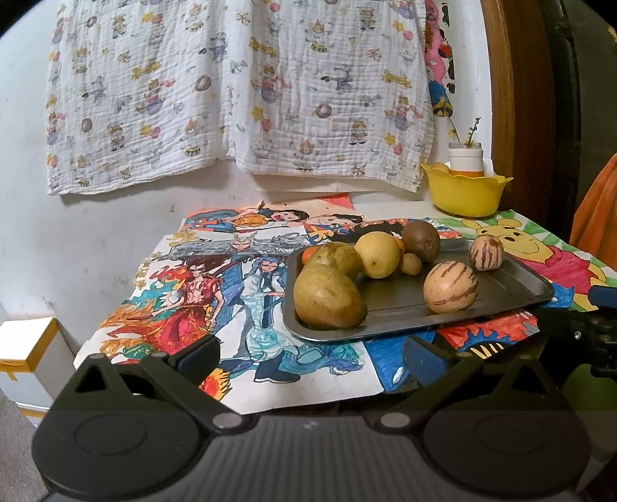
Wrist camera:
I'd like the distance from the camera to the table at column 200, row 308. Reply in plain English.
The table at column 200, row 308 sits 29.4 cm from the camera.
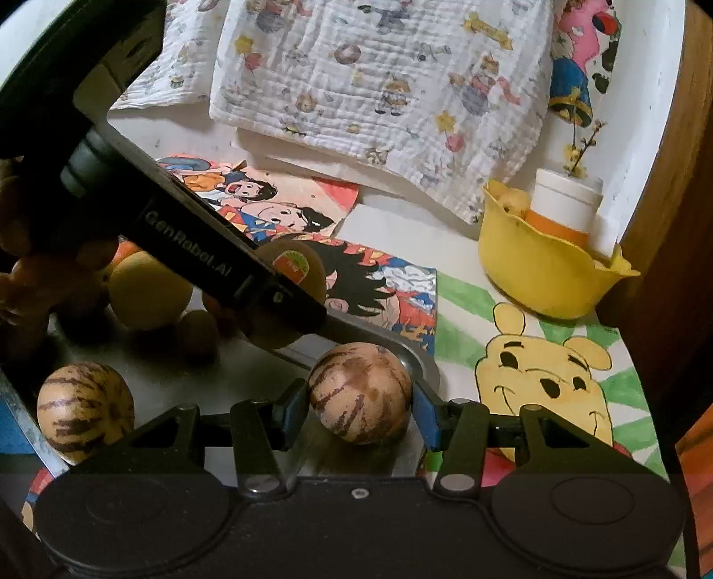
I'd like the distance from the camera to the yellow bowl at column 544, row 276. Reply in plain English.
The yellow bowl at column 544, row 276 sits 30.1 cm from the camera.
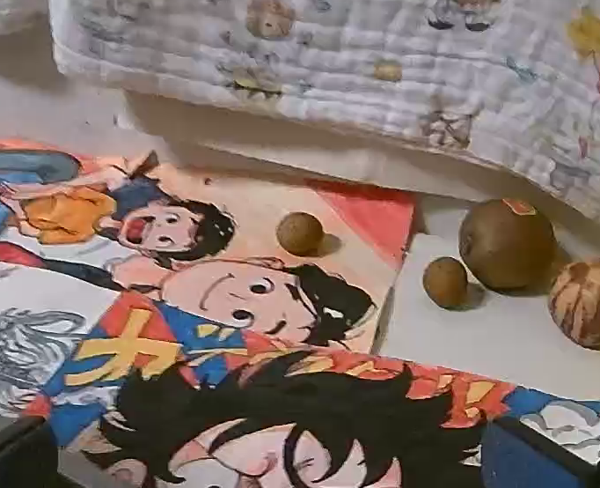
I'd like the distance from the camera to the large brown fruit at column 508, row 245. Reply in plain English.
The large brown fruit at column 508, row 245 sits 38.0 cm from the camera.
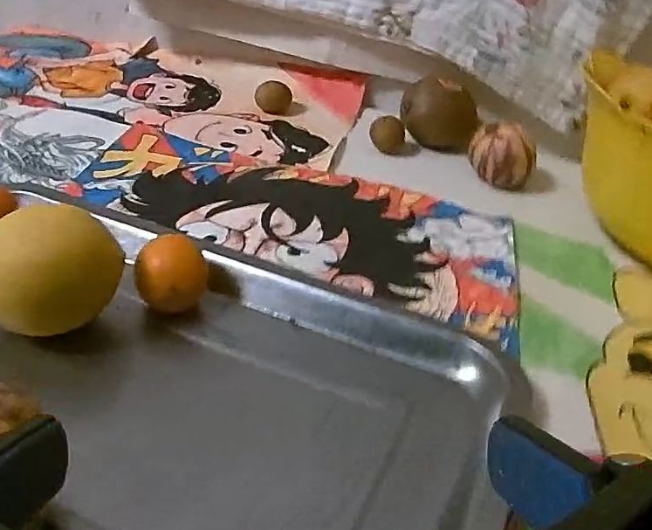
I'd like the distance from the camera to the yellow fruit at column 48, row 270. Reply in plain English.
The yellow fruit at column 48, row 270 sits 23.5 cm from the camera.
